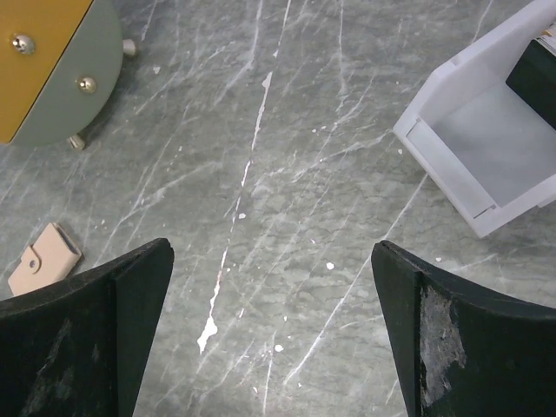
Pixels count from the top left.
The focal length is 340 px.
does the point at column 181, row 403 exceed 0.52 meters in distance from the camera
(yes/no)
No
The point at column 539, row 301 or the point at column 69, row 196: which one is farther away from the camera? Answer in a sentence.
The point at column 69, row 196 is further away.
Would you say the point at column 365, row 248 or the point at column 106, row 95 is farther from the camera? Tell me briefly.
The point at column 106, row 95, I'd say.
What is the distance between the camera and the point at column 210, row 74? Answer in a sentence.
It's about 0.439 meters away.
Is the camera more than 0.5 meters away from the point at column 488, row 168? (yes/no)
No
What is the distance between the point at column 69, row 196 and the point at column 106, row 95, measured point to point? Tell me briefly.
Somewhere around 0.152 meters.
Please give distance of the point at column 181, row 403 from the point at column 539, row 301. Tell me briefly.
Around 0.350 meters, point to point.
